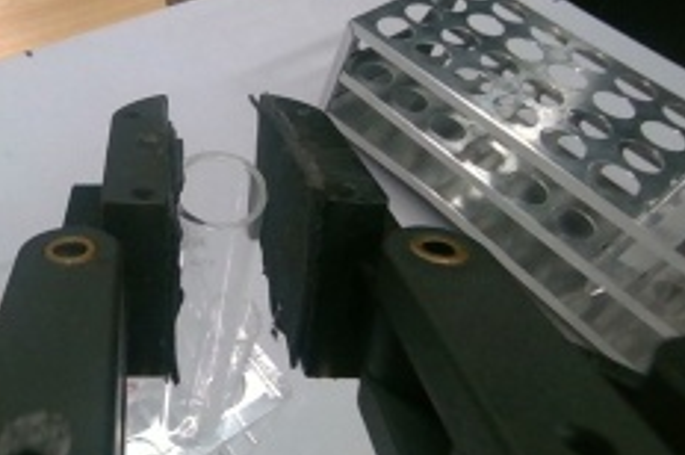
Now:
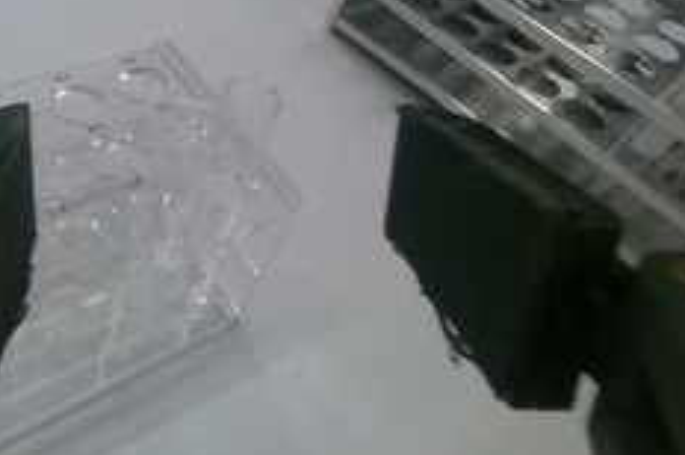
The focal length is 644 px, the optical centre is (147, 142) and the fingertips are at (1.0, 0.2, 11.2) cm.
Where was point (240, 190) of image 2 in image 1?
[236, 376]
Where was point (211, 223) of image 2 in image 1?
[218, 400]
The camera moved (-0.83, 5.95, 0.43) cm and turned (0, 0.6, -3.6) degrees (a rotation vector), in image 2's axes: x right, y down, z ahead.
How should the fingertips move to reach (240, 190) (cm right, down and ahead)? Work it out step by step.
Same point in image 1: (236, 376)
Lens distortion: small
Without the rotation = (236, 376) rotated by (0, -0.6, 3.6) degrees = (214, 381)
Parallax in y = 381 - 190 = 191 px
Pixels from centre = 381 - 142 = 239 px
Depth = (focal length * move down - pixels from centre * move ahead) / parallax = (644 * 5.95 - 239 * 0.43) / 191 = (3831.8 - 102.77) / 191 = 3729.03 / 191 = 19.5 cm
Right of the camera = (x - centre x) * depth / focal length = (240 - 147) * 19.5 / 644 = 2.8 cm
Down from the camera = (y - centre y) * depth / focal length = (190 - 142) * 19.5 / 644 = 1.5 cm
Offset = (right, down, depth) - fingertips = (2.8, 1.5, 19.5) - (1.0, 0.2, 11.2) = (1.8, 1.3, 8.3) cm
Between the fingers? no
